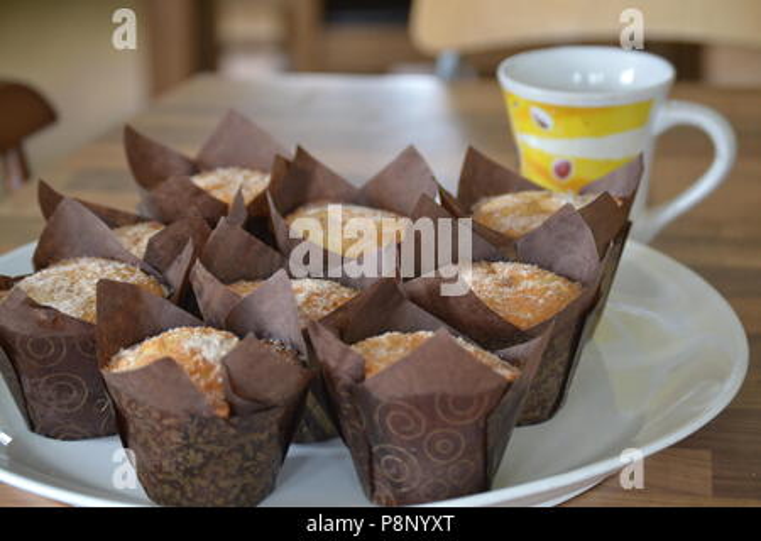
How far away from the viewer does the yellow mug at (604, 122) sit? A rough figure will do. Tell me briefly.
759 millimeters or so.
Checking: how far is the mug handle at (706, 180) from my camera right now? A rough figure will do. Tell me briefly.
That's 777 millimeters.
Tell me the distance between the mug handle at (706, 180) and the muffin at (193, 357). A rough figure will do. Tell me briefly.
I get 305 millimeters.
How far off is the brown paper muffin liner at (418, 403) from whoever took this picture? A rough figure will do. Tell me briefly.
I'd estimate 568 millimeters.
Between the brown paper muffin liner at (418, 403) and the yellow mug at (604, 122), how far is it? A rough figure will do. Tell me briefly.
About 242 millimeters.
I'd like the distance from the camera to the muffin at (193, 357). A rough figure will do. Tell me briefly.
Approximately 588 millimeters.
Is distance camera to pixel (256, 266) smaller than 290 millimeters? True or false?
False.
